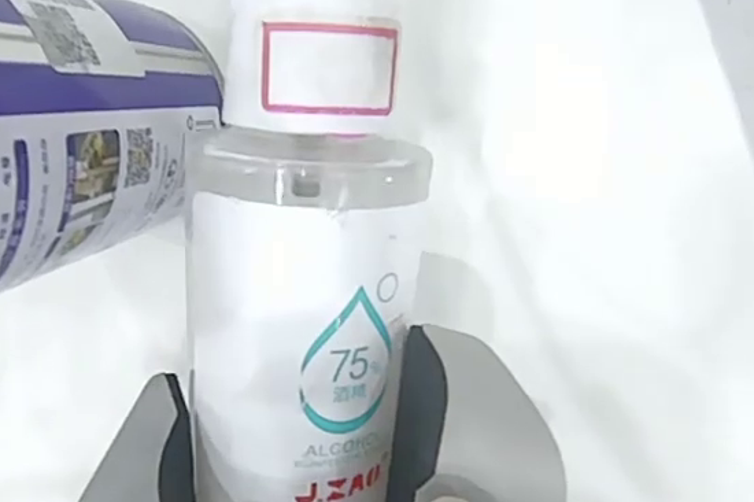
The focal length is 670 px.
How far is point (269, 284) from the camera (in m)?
0.092
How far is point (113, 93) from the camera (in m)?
0.093
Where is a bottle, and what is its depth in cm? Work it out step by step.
Position in the image: (305, 207)
Edges: (190, 193), (421, 223)
Size in the image = √((421 - 190)² + (223 - 193)²) = 233 px
Physical size ≈ 3.3 cm
Depth = focal length × physical size / size in the image = 670 × 3.3 / 233 = 9.5 cm
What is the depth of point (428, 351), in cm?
10.8
